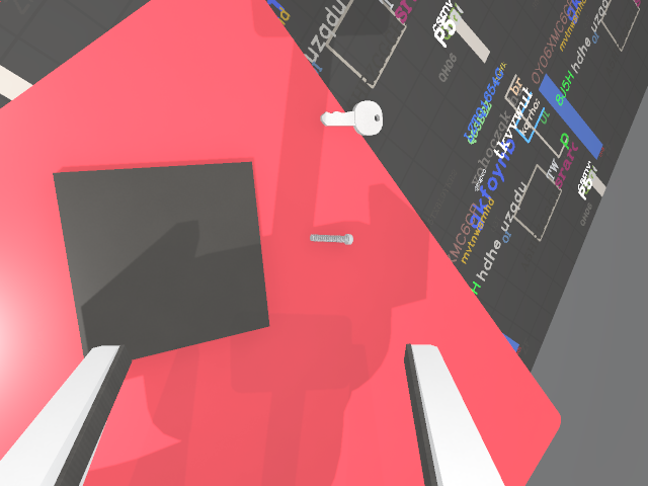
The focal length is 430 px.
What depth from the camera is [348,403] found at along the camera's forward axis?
0.268m

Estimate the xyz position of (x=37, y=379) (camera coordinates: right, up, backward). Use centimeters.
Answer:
(-12.5, -5.9, -18.9)

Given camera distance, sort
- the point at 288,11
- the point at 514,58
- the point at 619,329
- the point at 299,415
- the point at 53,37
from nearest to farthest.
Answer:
the point at 53,37, the point at 288,11, the point at 299,415, the point at 514,58, the point at 619,329

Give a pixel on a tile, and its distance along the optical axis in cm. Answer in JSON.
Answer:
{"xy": [163, 255], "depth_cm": 20.1}

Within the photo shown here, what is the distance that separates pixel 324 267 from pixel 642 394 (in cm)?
216.2

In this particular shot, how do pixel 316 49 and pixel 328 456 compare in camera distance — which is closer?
pixel 316 49

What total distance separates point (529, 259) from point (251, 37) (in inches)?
10.12

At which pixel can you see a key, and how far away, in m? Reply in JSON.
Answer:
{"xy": [356, 118], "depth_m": 0.252}

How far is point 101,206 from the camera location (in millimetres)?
188

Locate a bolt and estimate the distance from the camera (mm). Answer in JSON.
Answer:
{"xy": [332, 238], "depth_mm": 248}

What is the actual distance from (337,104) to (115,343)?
0.554ft

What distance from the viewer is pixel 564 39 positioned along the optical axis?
1.111 ft

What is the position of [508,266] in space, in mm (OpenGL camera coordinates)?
(139, -18, -328)

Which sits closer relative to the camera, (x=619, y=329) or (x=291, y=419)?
(x=291, y=419)

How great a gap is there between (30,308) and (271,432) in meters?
0.137

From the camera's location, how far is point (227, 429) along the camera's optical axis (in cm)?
23.2

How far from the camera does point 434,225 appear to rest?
29.0cm

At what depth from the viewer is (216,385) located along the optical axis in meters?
0.227

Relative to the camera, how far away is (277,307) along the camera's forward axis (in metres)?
0.241

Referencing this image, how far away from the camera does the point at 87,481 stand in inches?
7.95
